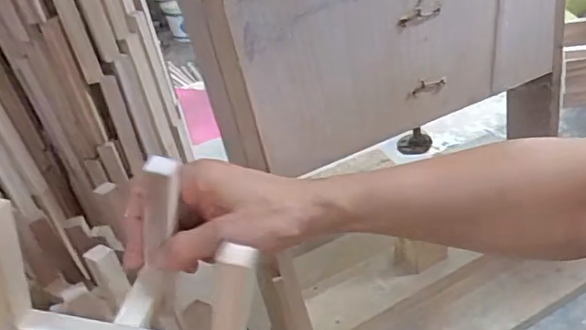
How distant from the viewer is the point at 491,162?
0.39 m

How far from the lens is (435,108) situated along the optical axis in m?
0.56

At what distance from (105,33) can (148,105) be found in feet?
0.33

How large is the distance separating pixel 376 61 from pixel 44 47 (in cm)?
36.1

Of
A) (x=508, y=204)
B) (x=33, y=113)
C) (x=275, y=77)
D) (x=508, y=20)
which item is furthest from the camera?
(x=33, y=113)

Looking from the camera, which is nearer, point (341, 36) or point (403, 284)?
point (341, 36)

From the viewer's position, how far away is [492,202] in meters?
0.38

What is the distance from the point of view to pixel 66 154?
0.73 m

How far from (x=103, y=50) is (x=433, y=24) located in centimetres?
36.9

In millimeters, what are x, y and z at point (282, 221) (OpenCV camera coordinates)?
(-5, 41, 407)

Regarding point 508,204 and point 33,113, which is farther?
point 33,113

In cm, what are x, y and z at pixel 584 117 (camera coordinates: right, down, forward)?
(56.2, -9.2, 97.9)

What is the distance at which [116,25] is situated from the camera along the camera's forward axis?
2.174 feet

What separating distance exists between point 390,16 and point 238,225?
0.24 meters

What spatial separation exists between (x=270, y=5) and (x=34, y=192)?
1.450 feet

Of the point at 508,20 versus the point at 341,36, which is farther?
the point at 508,20

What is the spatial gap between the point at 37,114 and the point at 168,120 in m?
0.14

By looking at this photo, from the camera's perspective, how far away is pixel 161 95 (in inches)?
28.89

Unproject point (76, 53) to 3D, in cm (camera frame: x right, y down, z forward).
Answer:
(-22.5, -11.9, 64.8)

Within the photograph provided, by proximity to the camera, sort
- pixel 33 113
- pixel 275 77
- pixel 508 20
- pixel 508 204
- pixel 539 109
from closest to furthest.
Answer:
pixel 508 204
pixel 275 77
pixel 508 20
pixel 539 109
pixel 33 113

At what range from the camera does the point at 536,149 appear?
1.234 feet

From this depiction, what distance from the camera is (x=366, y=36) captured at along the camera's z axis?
0.49 meters

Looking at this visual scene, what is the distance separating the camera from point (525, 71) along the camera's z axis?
0.57 m
